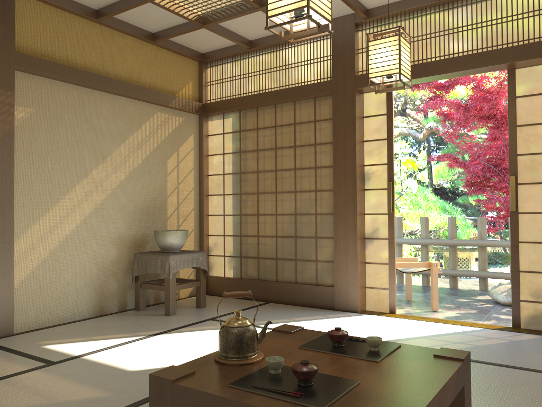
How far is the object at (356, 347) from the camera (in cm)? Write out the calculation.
Opposite edges: (299, 347), (400, 345)
Real size ≈ 48.5 cm
Apparent size = √((400 − 299)² + (347 − 345)²) = 101 px
Focal length ≈ 470 px
Depth = focal length × real size ÷ apparent size = 470 × 48.5 ÷ 101 = 225.7 cm
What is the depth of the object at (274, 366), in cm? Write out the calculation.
Opposite edges: (274, 355), (274, 374)
Real size ≈ 7.4 cm
Apparent size = 374 − 355 = 19 px
Depth = focal length × real size ÷ apparent size = 470 × 7.4 ÷ 19 = 183.1 cm
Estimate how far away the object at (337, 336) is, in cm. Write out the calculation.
Opposite edges: (327, 334), (348, 334)
Real size ≈ 10.0 cm
Apparent size = 348 − 327 = 21 px
Depth = focal length × real size ÷ apparent size = 470 × 10.0 ÷ 21 = 223.8 cm
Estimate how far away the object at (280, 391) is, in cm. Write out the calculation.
Opposite edges: (251, 386), (302, 395)
Real size ≈ 18.5 cm
Apparent size = √((302 − 251)² + (395 − 386)²) = 52 px
Depth = focal length × real size ÷ apparent size = 470 × 18.5 ÷ 52 = 167.2 cm
